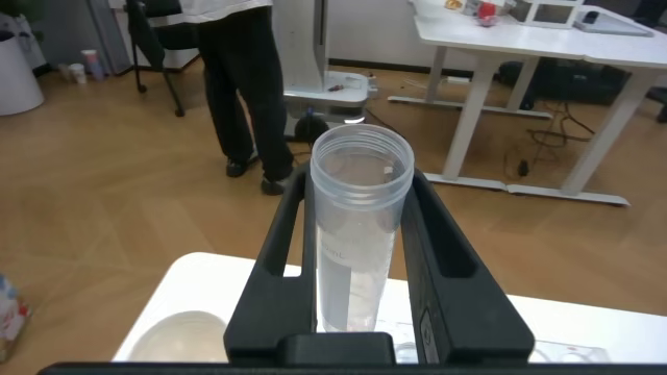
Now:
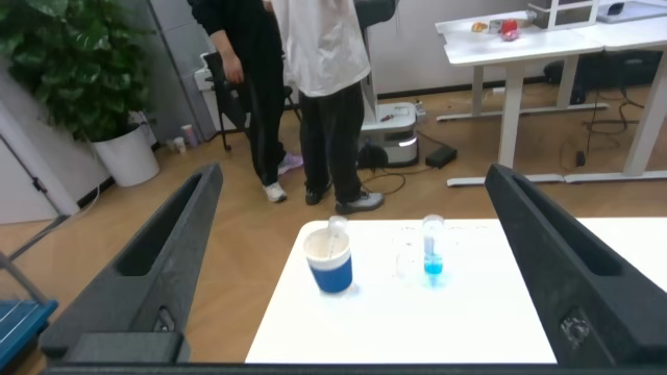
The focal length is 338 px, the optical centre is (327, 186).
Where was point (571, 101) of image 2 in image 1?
[521, 106]
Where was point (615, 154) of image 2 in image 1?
[553, 169]
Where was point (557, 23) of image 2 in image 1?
[535, 18]
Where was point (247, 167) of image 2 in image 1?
[162, 116]
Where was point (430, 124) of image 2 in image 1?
[381, 103]
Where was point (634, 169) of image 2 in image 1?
[572, 188]
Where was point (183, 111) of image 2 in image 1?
[86, 32]
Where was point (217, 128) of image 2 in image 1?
[131, 62]
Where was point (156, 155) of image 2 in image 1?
[41, 82]
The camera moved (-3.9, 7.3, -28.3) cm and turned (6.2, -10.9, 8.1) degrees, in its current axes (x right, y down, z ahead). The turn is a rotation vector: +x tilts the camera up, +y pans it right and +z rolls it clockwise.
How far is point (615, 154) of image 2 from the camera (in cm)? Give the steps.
In image 1: (553, 169)
Lens distortion: small
Without the rotation = (553, 169) rotated by (-6.2, 10.9, -8.1) degrees = (656, 164)
Parallax in x = 656 - 615 = 41 px
Pixels from centre = 656 - 327 = 329 px
Depth = (focal length * move right - pixels from centre * move ahead) / parallax = (338 * (-3.9) - 329 * (-28.3)) / 41 = (-1318.2 - (-9310.7)) / 41 = 7992.5 / 41 = 194.9 cm
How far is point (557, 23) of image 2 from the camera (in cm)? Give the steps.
In image 1: (535, 18)
Lens distortion: small
Without the rotation = (535, 18) rotated by (-6.2, 10.9, -8.1) degrees = (594, 8)
Parallax in x = 594 - 557 = 37 px
Pixels from centre = 594 - 327 = 267 px
Depth = (focal length * move right - pixels from centre * move ahead) / parallax = (338 * (-3.9) - 267 * (-28.3)) / 37 = (-1318.2 - (-7556.1)) / 37 = 6237.9 / 37 = 168.6 cm
